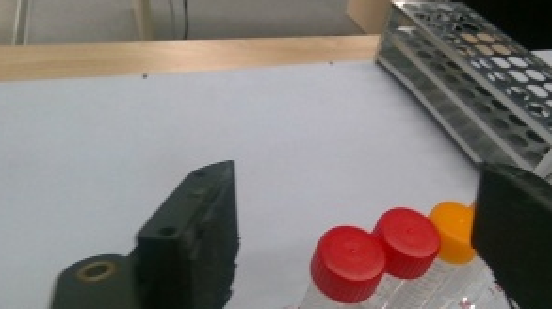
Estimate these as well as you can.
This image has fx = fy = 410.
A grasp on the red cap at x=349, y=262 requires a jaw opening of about 19 mm.
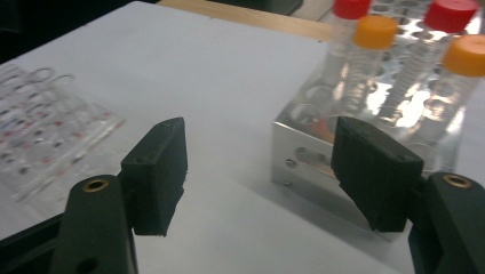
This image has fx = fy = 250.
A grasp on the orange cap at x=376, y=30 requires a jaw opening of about 18 mm.
